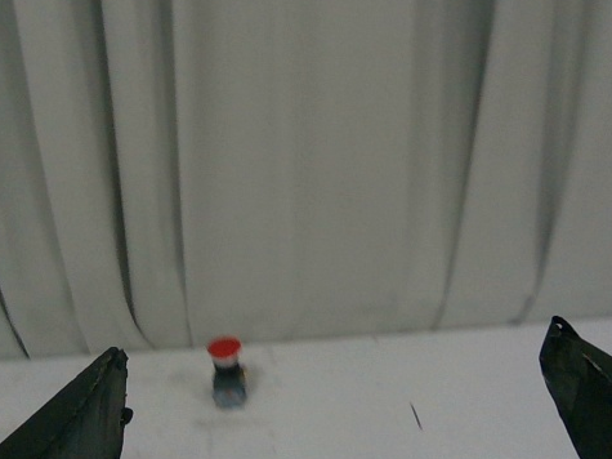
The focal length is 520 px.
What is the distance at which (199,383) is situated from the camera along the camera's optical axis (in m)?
0.62

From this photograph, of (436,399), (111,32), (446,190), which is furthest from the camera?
(446,190)

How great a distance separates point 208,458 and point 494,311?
41.5cm

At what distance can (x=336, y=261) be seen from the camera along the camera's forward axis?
63.9 cm

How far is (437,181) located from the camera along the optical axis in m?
0.61

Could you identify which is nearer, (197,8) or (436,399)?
(197,8)

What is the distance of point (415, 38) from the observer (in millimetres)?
543

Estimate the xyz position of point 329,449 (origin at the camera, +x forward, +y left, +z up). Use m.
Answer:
(0.512, -0.023, -0.220)

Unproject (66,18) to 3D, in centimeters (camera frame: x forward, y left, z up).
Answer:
(50.0, 24.1, 21.2)

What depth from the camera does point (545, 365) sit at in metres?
0.11

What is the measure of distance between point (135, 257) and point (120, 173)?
4.14 inches

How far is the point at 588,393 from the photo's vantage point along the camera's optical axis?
91 millimetres

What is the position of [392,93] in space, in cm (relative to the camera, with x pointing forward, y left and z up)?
(55.8, -9.2, 14.6)

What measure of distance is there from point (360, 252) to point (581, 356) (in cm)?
54.3

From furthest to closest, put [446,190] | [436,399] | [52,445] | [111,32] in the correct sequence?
1. [446,190]
2. [436,399]
3. [111,32]
4. [52,445]

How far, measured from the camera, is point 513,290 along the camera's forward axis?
680 millimetres

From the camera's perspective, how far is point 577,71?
0.57 m

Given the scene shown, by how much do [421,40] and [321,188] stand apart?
190mm

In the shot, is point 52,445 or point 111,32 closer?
point 52,445

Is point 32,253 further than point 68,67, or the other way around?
point 32,253

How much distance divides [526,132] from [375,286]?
0.825ft

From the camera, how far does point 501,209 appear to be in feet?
2.04

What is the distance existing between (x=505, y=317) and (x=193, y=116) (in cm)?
48.3
